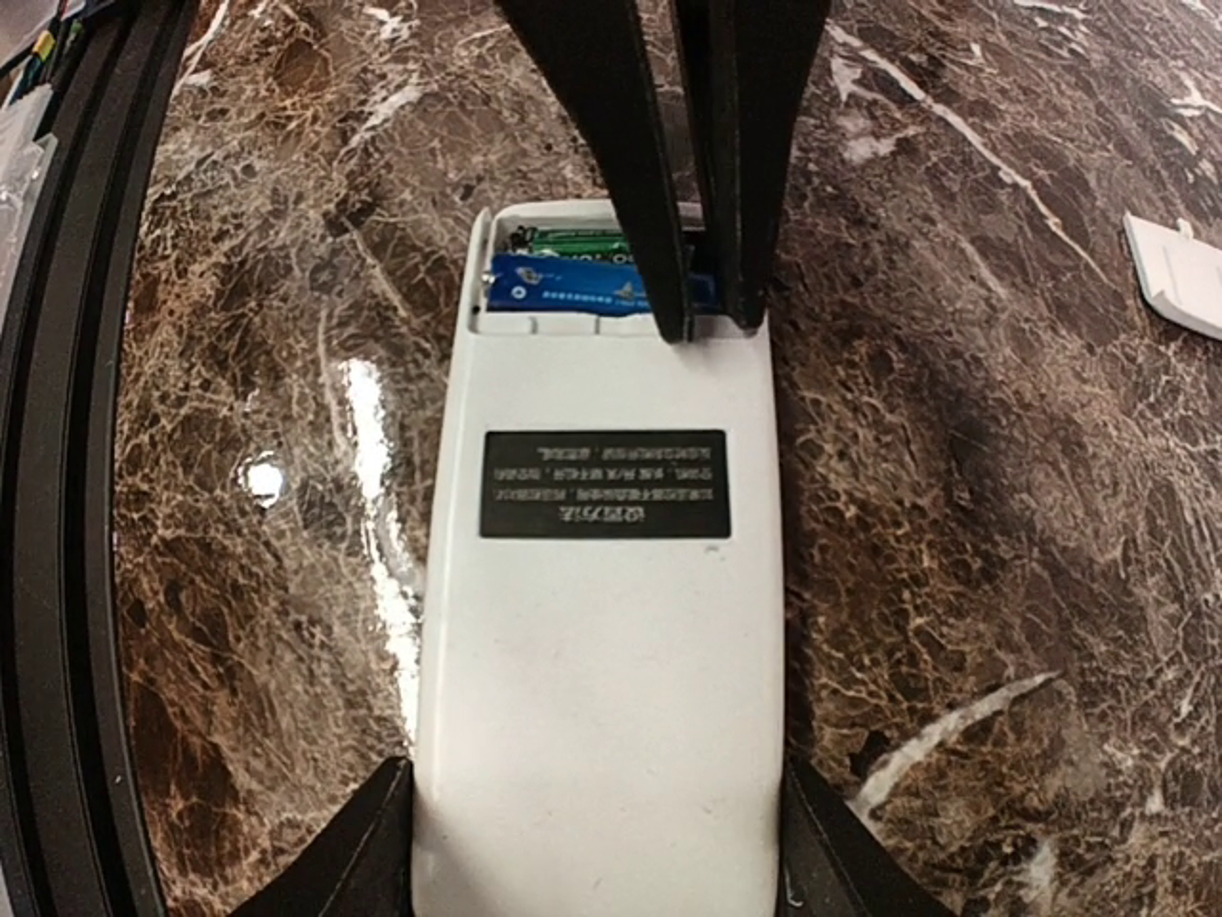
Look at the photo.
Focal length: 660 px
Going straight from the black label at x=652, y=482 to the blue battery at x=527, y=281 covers 4 cm.
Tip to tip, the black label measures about 4 cm.
